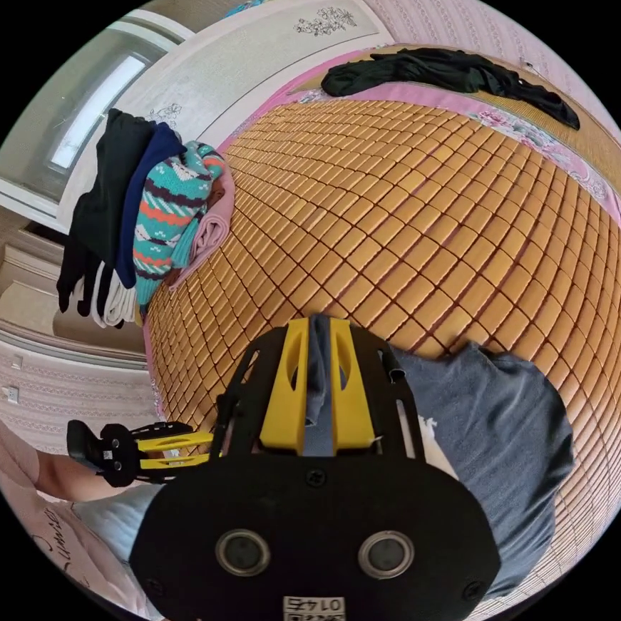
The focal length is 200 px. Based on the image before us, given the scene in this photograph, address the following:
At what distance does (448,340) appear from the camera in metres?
0.16

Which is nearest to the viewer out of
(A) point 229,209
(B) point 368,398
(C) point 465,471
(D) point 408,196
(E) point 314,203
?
(B) point 368,398

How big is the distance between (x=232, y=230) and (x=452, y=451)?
1.584 ft

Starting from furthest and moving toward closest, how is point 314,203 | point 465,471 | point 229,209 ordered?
point 229,209
point 314,203
point 465,471

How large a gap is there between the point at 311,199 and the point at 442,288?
22.9 centimetres

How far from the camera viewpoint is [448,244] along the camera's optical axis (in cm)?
18.1

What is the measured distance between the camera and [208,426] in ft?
0.93

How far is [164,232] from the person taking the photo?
0.29 metres

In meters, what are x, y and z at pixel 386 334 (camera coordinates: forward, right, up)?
(0.194, 0.078, -0.024)

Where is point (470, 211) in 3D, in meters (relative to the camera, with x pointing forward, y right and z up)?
(0.173, 0.187, 0.119)

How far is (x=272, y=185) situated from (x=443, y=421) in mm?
452

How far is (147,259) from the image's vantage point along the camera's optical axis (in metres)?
0.31

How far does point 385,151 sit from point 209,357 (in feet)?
1.45

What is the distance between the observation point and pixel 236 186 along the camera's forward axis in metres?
0.43

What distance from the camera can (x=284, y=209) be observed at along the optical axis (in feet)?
1.01

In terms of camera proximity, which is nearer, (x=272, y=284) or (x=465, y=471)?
(x=465, y=471)

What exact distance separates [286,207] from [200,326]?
0.871 ft

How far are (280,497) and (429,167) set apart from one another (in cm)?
34.3

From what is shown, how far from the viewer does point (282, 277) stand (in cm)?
27.1

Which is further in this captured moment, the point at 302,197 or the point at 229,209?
the point at 229,209

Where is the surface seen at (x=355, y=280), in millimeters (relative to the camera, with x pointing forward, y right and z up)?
(224, 51, 34)

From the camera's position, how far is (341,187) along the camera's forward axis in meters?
0.26

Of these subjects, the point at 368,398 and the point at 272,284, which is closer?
the point at 368,398
